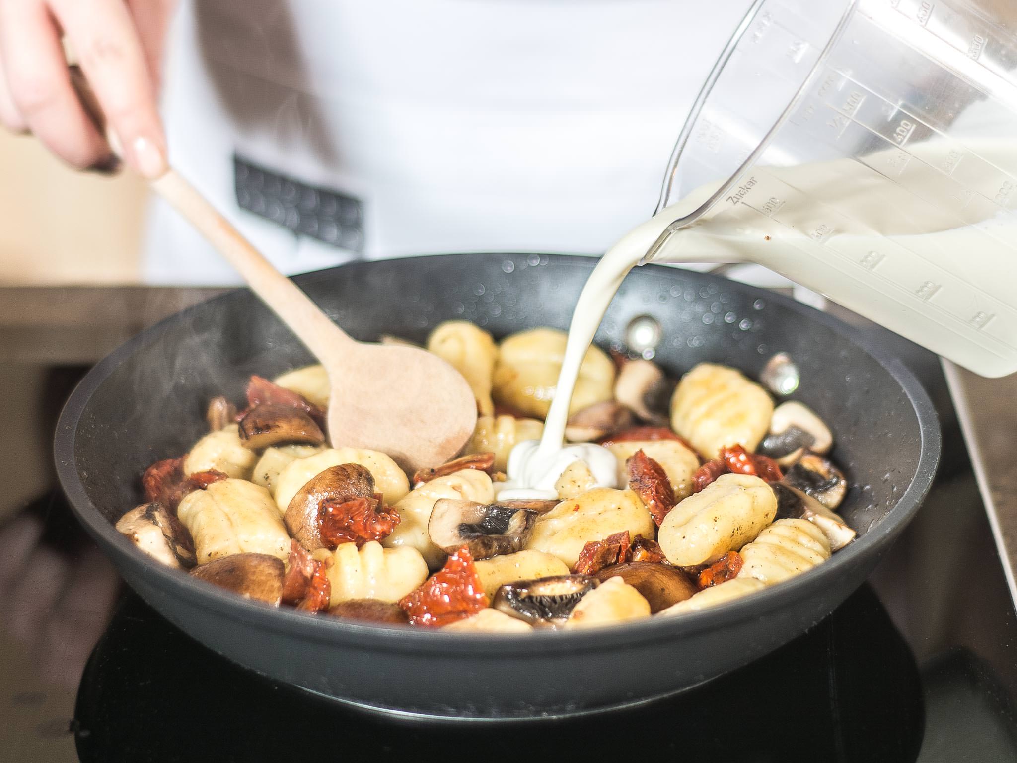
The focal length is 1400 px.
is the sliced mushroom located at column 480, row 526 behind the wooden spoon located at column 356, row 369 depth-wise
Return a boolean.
false
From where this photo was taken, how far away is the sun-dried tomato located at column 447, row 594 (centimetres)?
38.6 centimetres
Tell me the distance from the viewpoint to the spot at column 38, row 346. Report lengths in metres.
0.541 metres
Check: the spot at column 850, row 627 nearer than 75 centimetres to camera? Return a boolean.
true
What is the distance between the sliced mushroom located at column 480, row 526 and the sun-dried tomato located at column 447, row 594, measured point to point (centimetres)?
3.8 centimetres
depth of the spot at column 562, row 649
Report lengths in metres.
0.329 metres
